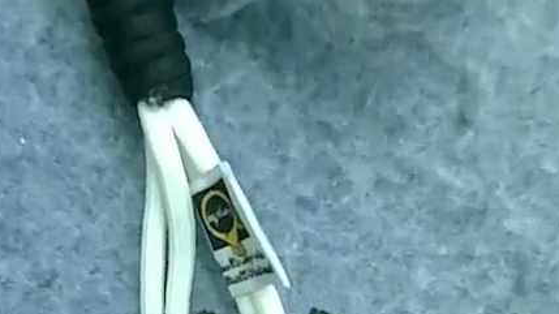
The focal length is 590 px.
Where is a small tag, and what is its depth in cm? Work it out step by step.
Pixel: (243, 250)
Endpoints: (204, 175), (260, 287)
Size in pixels = √((260 - 204)² + (287 - 175)²) = 125 px
Actual size ≈ 2.7 cm
Distance = focal length · actual size / size in pixels = 590 · 2.7 / 125 = 12.7 cm
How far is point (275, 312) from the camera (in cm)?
13.1
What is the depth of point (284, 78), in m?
0.131
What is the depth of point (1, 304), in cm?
14.7
